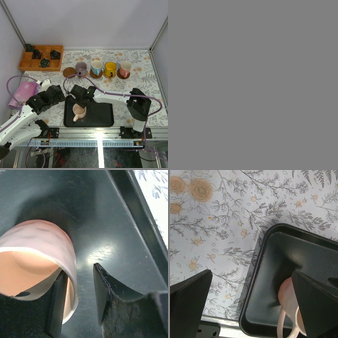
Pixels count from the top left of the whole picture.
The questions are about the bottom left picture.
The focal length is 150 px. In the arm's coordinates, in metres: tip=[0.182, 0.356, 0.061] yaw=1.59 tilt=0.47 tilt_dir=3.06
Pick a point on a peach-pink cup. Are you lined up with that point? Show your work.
Peach-pink cup: pixel (34, 245)
Going straight down, the gripper lands at: (79, 245)
Gap right in the image ≈ -0.035 m
Gap up in the image ≈ 0.034 m
Image right, in the arm's axes = (cos(yaw), sin(yaw)) = (cos(1.59), sin(1.59)) = (-0.019, 1.000)
Image up, in the arm's axes = (-sin(yaw), cos(yaw)) = (-1.000, -0.019)
Move = gap right * image right + gap up * image up = -0.035 * (-0.019, 1.000) + 0.034 * (-1.000, -0.019) = (-0.033, -0.036) m
New position = tip + move = (0.182, 0.356) + (-0.033, -0.036) = (0.149, 0.320) m
Length of the move = sqrt((-0.033)^2 + (-0.036)^2) = 0.049 m
Lined up (within 0.02 m)? 0.049 >= 0.02, so no
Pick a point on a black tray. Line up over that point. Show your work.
Black tray: pixel (72, 191)
Going straight down, the gripper lands at: (79, 245)
Gap right in the image ≈ -0.007 m
Gap up in the image ≈ 0.066 m
Image right, in the arm's axes = (cos(yaw), sin(yaw)) = (cos(1.59), sin(1.59)) = (-0.019, 1.000)
Image up, in the arm's axes = (-sin(yaw), cos(yaw)) = (-1.000, -0.019)
Move = gap right * image right + gap up * image up = -0.007 * (-0.019, 1.000) + 0.066 * (-1.000, -0.019) = (-0.066, -0.008) m
New position = tip + move = (0.182, 0.356) + (-0.066, -0.008) = (0.116, 0.348) m
Length of the move = sqrt((-0.066)^2 + (-0.008)^2) = 0.066 m
Lined up to begin with (within 0.02 m)? 0.066 >= 0.02, so no
